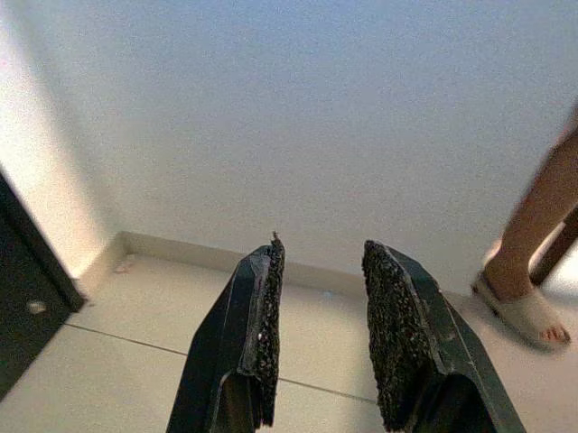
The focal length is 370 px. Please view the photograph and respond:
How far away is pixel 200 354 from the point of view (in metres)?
0.070

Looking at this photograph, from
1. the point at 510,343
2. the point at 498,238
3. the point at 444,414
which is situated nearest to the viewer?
the point at 444,414

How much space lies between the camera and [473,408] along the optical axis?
0.209 feet

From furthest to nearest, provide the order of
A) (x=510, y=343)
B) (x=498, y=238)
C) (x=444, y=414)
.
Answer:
(x=510, y=343), (x=498, y=238), (x=444, y=414)

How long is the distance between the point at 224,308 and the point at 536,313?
44.03 inches

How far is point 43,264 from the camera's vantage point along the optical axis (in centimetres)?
85.4

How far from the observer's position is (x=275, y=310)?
3.39 inches

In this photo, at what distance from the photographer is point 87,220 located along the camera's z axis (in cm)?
94.8

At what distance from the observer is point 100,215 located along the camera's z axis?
0.945m

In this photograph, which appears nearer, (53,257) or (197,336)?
(197,336)

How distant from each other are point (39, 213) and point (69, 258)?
14.9 centimetres

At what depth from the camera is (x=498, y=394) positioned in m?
0.063

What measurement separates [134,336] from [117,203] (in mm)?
337

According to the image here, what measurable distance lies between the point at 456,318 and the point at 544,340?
1095 millimetres

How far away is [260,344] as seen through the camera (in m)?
0.072

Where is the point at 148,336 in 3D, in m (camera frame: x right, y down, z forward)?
(-0.355, 0.315, 0.921)

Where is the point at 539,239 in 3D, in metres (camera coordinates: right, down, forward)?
(0.597, 0.065, 0.869)

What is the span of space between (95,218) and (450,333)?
1.042 metres

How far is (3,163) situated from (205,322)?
889 mm

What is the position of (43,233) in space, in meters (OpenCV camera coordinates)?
(-0.571, 0.049, 0.848)

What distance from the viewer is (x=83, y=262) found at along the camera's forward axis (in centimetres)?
96.8

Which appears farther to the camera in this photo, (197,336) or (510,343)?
(510,343)

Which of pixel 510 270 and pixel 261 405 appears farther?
pixel 510 270
